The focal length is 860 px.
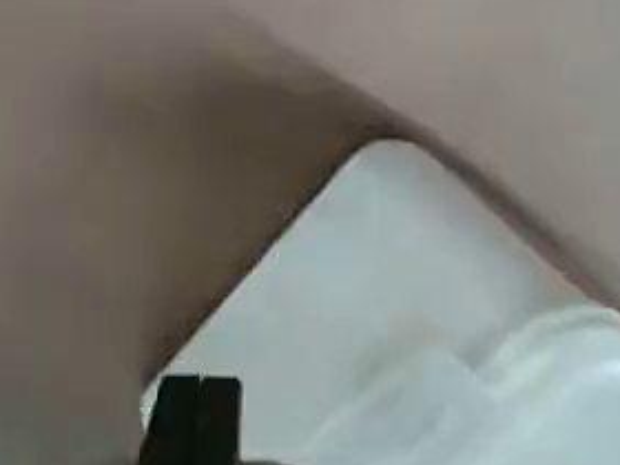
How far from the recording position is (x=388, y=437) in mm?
191

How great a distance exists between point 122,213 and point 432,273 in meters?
0.097

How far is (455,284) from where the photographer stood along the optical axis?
0.204m

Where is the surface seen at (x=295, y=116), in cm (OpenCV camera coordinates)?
(-0.4, -3.5, 25.6)

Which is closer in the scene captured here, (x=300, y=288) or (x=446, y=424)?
(x=446, y=424)

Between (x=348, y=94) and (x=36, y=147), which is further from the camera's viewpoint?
(x=348, y=94)

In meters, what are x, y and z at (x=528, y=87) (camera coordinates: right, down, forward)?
(0.070, -0.047, 0.277)

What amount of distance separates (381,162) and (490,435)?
0.345 feet

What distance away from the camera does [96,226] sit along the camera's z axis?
0.835ft

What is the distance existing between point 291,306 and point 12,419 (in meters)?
0.107

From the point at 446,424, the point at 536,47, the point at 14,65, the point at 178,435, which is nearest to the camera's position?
the point at 178,435

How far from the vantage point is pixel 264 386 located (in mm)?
238

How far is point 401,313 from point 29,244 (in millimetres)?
113

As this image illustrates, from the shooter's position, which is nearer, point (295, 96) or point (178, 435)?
point (178, 435)

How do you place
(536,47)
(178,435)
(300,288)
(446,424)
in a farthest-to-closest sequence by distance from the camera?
(536,47)
(300,288)
(446,424)
(178,435)

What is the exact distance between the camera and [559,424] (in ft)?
0.568

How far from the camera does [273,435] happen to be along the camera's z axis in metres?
0.223

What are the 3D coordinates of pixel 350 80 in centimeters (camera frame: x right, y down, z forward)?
(1.2, -4.5, 25.5)

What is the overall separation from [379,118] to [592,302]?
9.8cm

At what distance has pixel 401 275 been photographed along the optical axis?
0.218m

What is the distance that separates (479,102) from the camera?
0.274 metres

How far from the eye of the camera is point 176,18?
8.97 inches

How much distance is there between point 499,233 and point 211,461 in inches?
4.76
